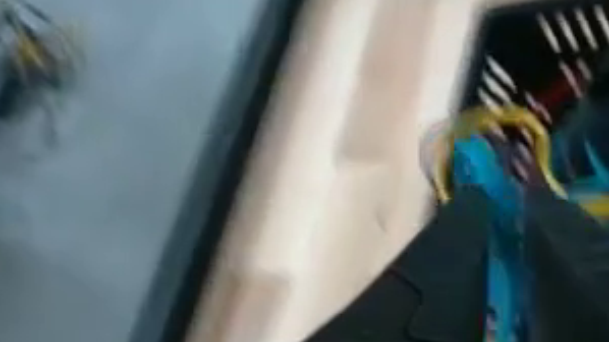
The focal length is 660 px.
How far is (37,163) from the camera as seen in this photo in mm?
2493

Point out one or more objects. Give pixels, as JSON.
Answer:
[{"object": "blue rubber band", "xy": [497, 206]}]

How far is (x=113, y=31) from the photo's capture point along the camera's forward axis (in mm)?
2656

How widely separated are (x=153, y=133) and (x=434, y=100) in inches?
75.09

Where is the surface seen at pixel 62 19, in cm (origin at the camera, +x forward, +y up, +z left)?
(302.4, 65.7, 101.1)

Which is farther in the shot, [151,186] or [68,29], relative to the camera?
[68,29]

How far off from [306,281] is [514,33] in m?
0.14

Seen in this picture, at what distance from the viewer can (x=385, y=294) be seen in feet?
0.23

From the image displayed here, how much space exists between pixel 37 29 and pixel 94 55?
576mm

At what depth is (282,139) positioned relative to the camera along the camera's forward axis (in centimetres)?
35.1

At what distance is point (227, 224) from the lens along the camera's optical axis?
344 millimetres

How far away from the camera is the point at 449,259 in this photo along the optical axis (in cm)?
7.6

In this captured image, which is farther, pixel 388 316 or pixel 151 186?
pixel 151 186

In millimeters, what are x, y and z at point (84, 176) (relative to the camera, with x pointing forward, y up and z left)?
(2265, -7, 669)

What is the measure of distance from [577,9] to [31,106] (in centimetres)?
279.7

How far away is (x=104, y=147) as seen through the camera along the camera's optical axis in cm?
227.0

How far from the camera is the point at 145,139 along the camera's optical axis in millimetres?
2151

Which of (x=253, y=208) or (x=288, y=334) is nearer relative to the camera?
(x=288, y=334)
